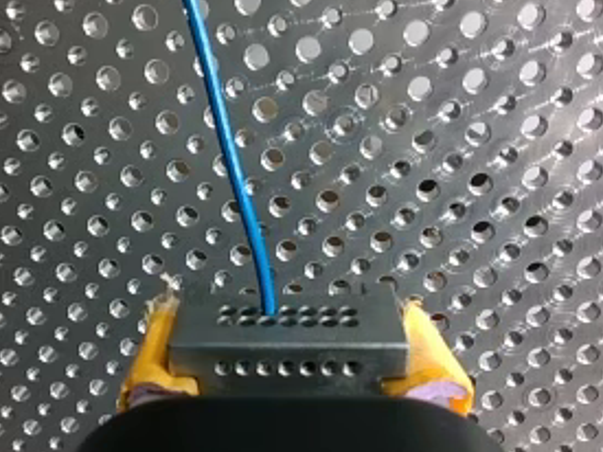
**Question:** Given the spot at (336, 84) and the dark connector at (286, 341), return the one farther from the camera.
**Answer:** The spot at (336, 84)

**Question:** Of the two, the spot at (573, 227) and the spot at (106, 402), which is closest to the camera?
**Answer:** The spot at (573, 227)

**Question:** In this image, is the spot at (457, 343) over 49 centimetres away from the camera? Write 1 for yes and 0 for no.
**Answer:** 0

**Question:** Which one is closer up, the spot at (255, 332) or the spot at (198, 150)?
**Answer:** The spot at (255, 332)

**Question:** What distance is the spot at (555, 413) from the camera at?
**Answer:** 29.8 centimetres

